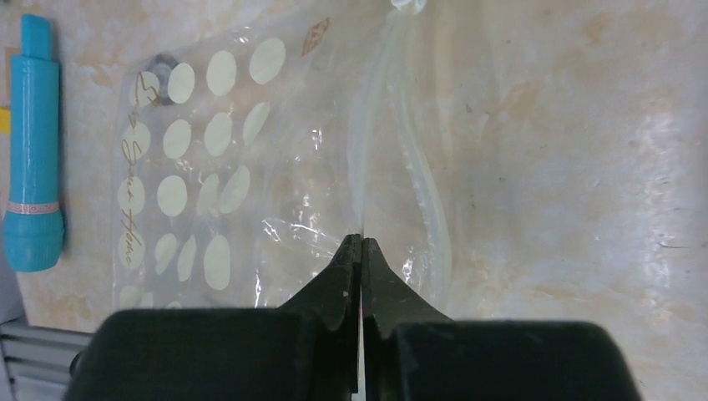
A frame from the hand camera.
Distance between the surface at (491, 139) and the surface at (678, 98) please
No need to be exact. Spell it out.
Nine centimetres.

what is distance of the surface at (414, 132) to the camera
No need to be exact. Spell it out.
Twenty-three centimetres.

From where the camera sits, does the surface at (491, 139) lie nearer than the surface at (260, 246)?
Yes.

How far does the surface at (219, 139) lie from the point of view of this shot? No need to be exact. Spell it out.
Twenty-eight centimetres.

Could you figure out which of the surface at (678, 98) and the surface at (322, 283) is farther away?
The surface at (678, 98).

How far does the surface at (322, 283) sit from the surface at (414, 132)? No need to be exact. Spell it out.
Fifteen centimetres.

